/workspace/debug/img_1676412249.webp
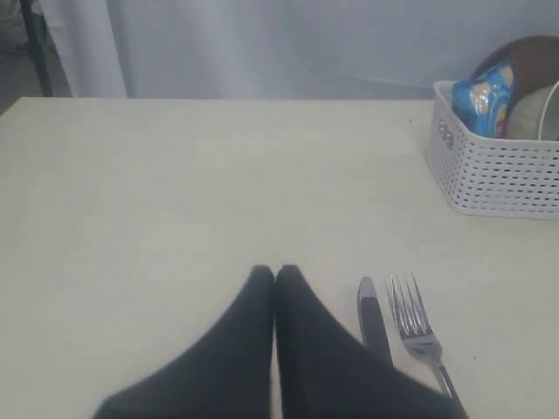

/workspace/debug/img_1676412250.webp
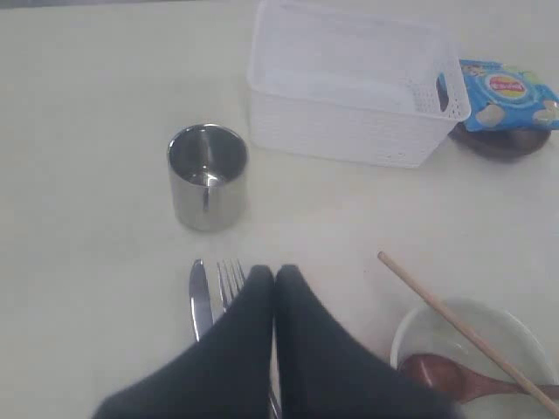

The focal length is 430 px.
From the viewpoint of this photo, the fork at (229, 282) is 37 centimeters away.
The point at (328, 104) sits 39 centimeters from the camera.
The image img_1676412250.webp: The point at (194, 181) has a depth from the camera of 40 centimeters.
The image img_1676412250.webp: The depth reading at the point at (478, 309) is 33 centimeters.
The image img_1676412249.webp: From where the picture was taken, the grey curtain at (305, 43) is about 75 centimeters away.
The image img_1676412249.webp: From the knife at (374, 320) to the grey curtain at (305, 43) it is 56 centimeters.
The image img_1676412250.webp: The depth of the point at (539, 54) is 64 centimeters.
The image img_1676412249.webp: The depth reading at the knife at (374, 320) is 31 centimeters.
